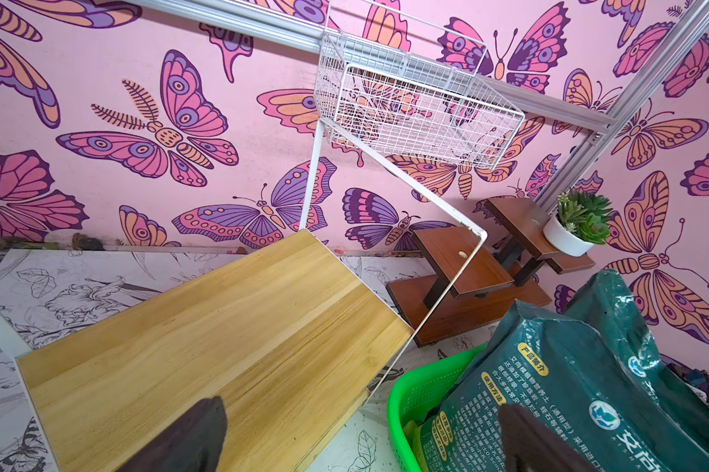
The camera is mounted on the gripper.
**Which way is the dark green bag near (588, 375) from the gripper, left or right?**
Right.

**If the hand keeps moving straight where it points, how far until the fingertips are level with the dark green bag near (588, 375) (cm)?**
10.3 cm.

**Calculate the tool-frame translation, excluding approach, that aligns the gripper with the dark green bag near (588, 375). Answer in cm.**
Right: 18.2 cm and down: 9.8 cm.

